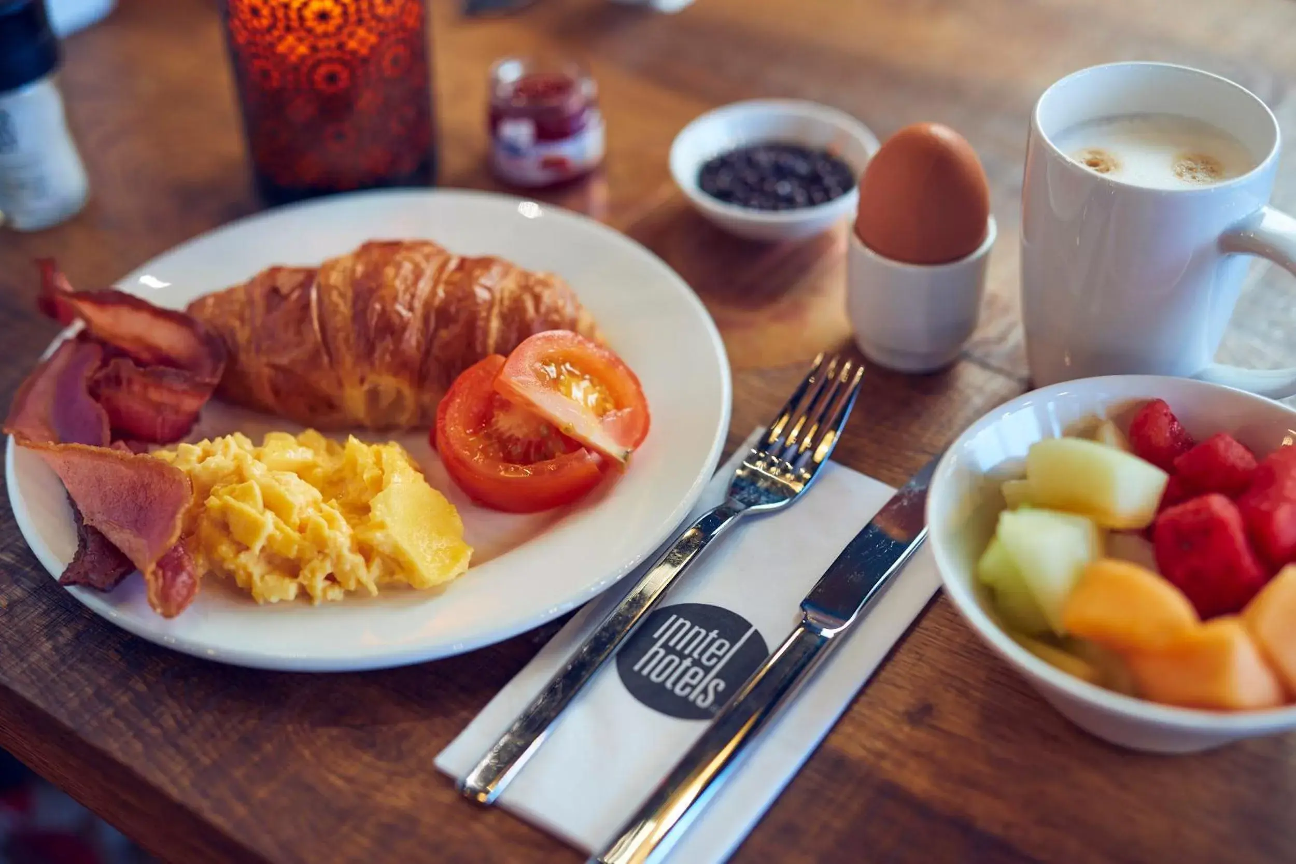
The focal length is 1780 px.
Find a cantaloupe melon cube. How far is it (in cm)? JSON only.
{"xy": [1208, 670], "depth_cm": 47.2}
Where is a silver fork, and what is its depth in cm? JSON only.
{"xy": [743, 497], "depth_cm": 58.7}
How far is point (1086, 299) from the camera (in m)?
0.583
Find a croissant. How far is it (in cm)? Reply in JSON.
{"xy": [379, 329], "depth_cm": 62.6}
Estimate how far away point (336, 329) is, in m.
0.628
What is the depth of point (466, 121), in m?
0.816
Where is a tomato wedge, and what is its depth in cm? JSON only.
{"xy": [507, 447], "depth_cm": 59.3}
